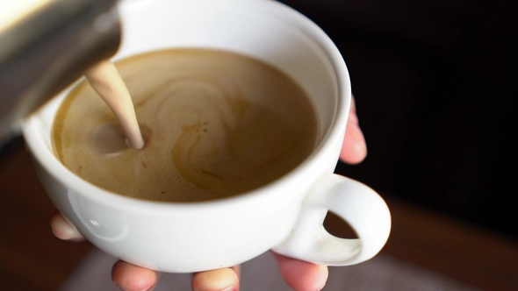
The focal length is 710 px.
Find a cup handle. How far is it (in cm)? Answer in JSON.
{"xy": [349, 211], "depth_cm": 21.3}
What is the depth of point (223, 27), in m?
0.273
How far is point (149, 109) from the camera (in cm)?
27.0
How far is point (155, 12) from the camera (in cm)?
26.7
